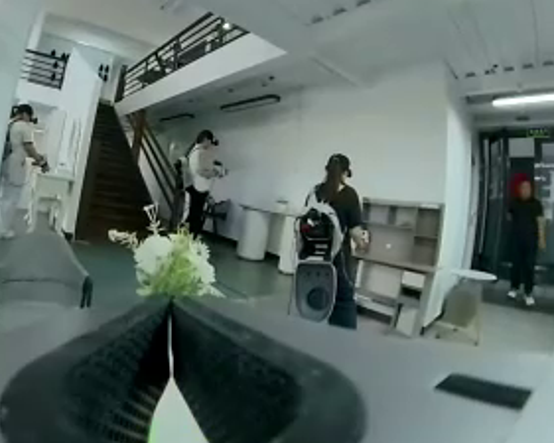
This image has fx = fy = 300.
[request] Check: the spot at pixel x=152, y=38 nearer than 11m to camera? (yes/no)
[reply] yes
[request] What is the Euclidean distance between the spot at pixel x=324, y=83 and the spot at pixel x=109, y=42? Use meters.
[reply] 4.00m
[request] Is the distance from the camera to the spot at pixel x=436, y=117 greater than the distance to the spot at pixel x=324, y=83? (yes/no)
[reply] no
[request] Can you measure the spot at pixel x=436, y=117 to the spot at pixel x=152, y=38? Use meters.
[reply] 4.69m
[request] Looking at this photo, what's the depth of the spot at pixel x=434, y=107? Use meters.
[reply] 3.07m
[request] Calculate the distance from the spot at pixel x=0, y=128 to the spot at pixel x=269, y=186. Use meters.
[reply] 3.53m
